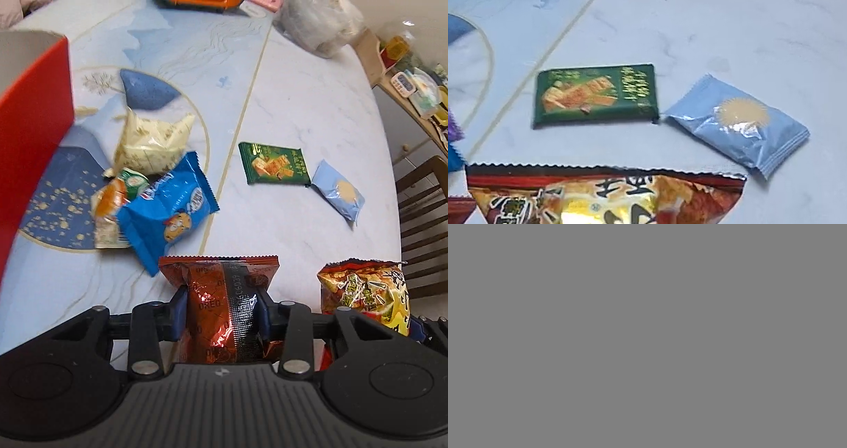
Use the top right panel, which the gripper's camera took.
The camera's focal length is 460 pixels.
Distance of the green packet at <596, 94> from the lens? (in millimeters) Around 302 mm.
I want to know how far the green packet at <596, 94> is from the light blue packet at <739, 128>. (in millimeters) Around 97 mm.
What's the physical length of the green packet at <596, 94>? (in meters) Around 0.084 m.
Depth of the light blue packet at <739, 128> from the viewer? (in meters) Around 0.272 m.
